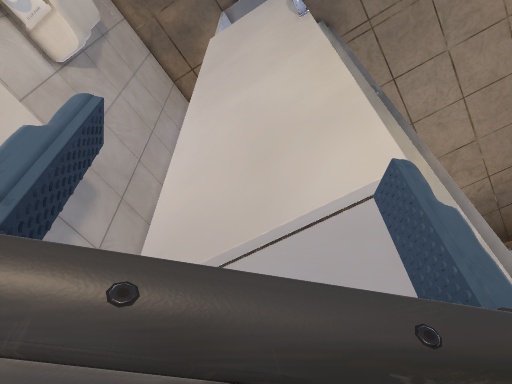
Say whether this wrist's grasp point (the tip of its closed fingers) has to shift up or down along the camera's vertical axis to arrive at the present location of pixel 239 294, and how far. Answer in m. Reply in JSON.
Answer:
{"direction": "down", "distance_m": 0.033}

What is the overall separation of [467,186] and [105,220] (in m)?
2.42

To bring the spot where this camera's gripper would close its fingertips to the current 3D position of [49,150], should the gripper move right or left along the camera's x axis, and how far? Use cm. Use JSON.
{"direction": "left", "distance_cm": 5.4}

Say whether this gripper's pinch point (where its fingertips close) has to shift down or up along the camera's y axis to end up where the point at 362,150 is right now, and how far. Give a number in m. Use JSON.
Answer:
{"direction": "up", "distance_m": 0.029}

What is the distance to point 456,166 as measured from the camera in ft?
8.40

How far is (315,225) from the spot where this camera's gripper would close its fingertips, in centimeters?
26.7

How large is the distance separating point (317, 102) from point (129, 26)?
1.78m

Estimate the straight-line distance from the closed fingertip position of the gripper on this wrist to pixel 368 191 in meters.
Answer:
0.26

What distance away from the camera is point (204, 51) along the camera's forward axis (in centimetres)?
210.9

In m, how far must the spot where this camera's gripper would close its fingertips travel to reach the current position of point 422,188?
0.07

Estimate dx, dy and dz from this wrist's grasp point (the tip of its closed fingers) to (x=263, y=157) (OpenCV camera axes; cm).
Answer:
(1.3, -3.2, 38.6)

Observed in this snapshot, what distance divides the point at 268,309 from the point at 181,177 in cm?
60.1

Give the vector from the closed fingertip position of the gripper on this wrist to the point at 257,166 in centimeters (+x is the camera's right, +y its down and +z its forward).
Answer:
(0.4, -1.9, 37.7)

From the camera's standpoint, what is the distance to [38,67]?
48.15 inches

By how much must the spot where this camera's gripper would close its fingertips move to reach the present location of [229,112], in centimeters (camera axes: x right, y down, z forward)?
(-4.9, -13.8, 60.0)

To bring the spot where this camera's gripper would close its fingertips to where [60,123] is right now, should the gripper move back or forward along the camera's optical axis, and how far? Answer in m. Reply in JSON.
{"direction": "back", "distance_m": 0.036}

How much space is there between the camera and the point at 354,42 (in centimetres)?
209.5

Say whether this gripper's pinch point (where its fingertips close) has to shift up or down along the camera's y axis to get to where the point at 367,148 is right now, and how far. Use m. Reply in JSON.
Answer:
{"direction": "up", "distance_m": 0.031}

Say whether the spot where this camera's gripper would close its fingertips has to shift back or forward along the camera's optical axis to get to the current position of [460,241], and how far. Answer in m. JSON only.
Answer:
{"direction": "back", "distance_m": 0.037}

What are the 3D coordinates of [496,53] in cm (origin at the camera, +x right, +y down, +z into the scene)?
(133.1, -76.6, 214.1)
